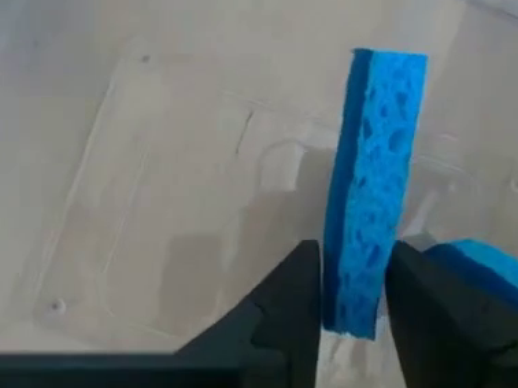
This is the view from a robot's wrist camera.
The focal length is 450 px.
[request] I need the length of the blue sponge at (388, 73). (in centimetres)
[reply] about 5.6 centimetres
[request] is the blue sponge at (388, 73) thinner than 3 centimetres across
Answer yes or no.
[reply] yes
